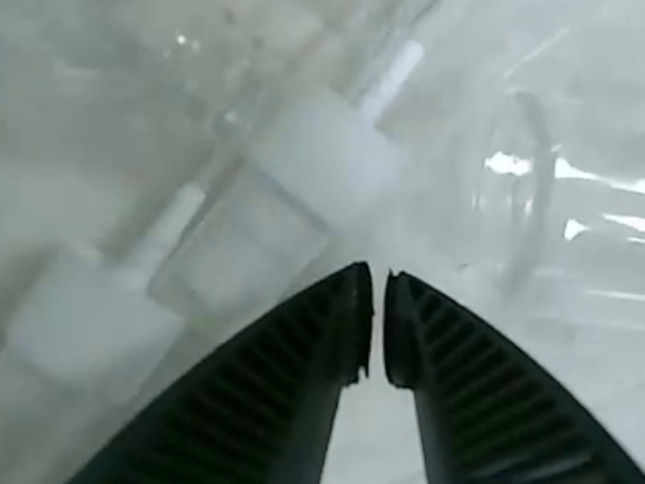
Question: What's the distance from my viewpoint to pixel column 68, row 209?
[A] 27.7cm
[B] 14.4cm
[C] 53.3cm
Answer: B

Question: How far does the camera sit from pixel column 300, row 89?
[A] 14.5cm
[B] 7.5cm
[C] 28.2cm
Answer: A

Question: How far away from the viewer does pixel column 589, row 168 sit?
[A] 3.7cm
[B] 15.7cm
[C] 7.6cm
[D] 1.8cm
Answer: B

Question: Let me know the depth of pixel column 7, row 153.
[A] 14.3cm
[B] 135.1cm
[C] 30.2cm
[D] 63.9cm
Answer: A

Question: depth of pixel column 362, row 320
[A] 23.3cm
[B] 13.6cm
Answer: B

